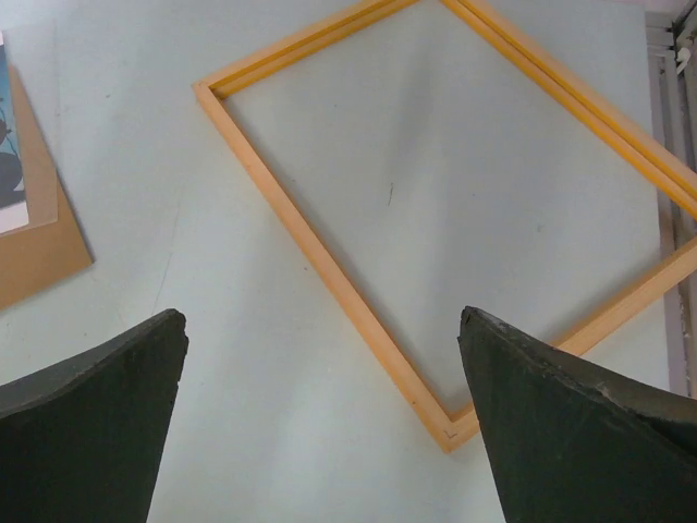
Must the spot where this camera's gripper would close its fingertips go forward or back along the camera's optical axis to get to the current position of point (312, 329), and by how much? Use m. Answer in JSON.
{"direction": "forward", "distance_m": 0.247}

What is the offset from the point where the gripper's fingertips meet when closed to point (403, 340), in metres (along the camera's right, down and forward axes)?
(0.054, 0.048, 0.243)

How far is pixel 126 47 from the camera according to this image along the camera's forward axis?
539mm

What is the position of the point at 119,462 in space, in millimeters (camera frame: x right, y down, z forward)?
(-50, 44, 98)

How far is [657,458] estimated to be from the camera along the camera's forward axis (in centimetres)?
6.4

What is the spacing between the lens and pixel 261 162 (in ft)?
1.462

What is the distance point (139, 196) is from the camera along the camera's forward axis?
453 millimetres

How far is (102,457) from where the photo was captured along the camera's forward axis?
9.1 cm

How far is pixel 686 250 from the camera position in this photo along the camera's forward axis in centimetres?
41.5

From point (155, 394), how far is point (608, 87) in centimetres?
54.5

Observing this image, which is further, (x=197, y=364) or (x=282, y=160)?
(x=282, y=160)

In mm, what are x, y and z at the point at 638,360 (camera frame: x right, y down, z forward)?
(232, 79, 385)

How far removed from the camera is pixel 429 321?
15.71 inches

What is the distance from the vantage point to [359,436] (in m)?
0.361

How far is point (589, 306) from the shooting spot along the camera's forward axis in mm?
404

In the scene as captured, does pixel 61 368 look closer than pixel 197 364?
Yes

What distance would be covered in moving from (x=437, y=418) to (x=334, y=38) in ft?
1.385

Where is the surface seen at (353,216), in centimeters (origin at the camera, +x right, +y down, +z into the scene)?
(0.4, -4.2, 44.2)

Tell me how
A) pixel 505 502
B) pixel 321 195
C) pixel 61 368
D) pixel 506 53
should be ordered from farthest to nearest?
pixel 506 53
pixel 321 195
pixel 505 502
pixel 61 368

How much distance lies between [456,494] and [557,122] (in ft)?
1.197

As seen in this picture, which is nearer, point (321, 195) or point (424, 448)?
point (424, 448)

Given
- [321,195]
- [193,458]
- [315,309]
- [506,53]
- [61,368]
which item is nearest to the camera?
[61,368]

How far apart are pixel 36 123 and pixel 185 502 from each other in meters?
0.425

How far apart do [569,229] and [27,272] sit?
0.499 m

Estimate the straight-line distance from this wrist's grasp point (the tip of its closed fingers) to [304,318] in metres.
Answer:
0.255

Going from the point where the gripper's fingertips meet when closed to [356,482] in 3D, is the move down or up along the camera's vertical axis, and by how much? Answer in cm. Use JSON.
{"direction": "down", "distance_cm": 14.7}

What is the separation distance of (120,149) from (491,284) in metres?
0.393
